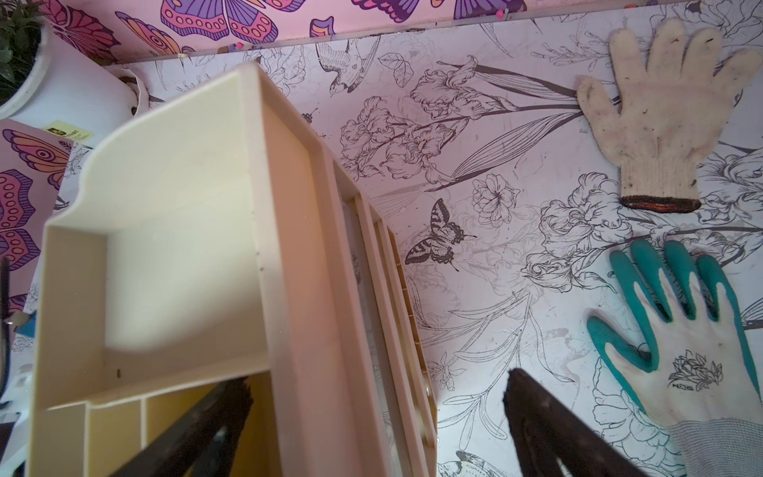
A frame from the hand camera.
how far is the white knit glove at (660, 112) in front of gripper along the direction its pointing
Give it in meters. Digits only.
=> 0.269
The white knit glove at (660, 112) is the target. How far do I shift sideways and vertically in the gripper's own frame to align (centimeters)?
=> 32.2 to the right and 6.7 up
